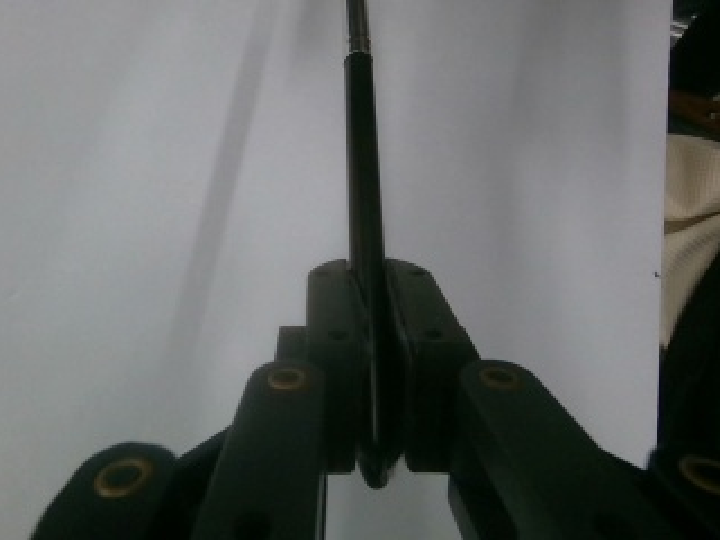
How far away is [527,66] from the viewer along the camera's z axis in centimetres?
21.6

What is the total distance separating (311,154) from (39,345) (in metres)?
0.113

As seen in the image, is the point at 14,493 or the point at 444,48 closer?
the point at 14,493

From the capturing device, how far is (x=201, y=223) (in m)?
0.166

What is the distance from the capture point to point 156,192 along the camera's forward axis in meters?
0.166

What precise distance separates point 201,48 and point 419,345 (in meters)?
0.163

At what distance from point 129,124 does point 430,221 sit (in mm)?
116

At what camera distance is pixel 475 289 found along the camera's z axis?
0.180 m

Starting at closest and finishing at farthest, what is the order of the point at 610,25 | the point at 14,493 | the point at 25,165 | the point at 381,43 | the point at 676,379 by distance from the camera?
the point at 14,493
the point at 25,165
the point at 381,43
the point at 610,25
the point at 676,379

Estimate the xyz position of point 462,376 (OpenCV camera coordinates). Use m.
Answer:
(0.015, 0.016, 0.073)

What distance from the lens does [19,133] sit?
0.162 metres

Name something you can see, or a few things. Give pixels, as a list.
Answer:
- brush handle [365,214]

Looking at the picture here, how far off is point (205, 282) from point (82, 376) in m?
0.048

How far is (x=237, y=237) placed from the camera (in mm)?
168

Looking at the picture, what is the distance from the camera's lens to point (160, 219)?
16.4 centimetres

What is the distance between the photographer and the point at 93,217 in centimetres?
15.9

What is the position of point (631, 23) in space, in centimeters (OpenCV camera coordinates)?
(12.5, -11.4, 23.6)

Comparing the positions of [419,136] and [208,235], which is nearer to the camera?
[208,235]
